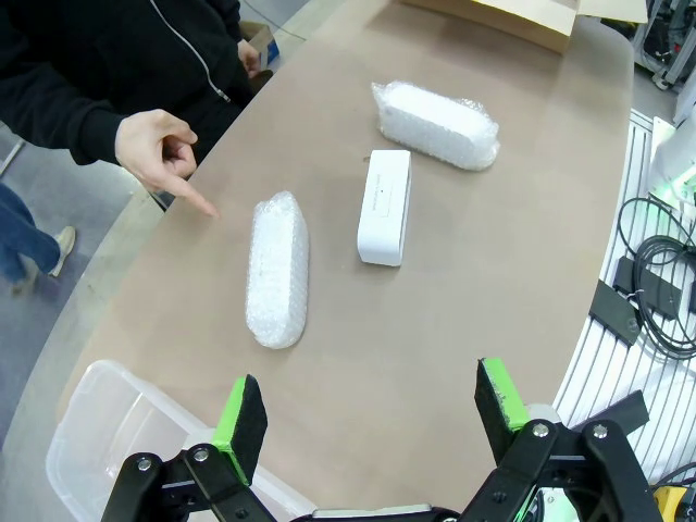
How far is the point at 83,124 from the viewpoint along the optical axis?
38.8cm

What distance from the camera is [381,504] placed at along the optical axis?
392 mm

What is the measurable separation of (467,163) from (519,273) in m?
0.16

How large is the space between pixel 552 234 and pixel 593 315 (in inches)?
8.00

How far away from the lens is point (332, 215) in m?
0.52

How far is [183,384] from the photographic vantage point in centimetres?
46.6

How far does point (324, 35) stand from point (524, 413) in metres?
0.74

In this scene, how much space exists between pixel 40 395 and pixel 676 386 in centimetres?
233.4

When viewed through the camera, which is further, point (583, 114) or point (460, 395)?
point (583, 114)

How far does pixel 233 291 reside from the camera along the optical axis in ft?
1.65

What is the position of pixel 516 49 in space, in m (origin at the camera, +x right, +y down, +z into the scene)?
(0.305, -0.390, 0.594)

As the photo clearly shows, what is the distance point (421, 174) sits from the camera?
0.53 m

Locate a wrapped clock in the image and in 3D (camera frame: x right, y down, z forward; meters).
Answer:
(277, 271), at (-0.074, 0.007, 0.417)

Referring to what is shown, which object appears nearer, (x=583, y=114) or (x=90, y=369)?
(x=90, y=369)

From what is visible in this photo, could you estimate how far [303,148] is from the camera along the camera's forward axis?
0.56 meters

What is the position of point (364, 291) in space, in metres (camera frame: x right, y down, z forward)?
(0.021, 0.033, 0.480)

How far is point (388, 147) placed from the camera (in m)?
0.55

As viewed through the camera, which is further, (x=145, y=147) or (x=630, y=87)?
(x=630, y=87)

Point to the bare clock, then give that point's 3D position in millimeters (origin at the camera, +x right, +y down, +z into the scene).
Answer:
(385, 204), at (43, -67, 437)
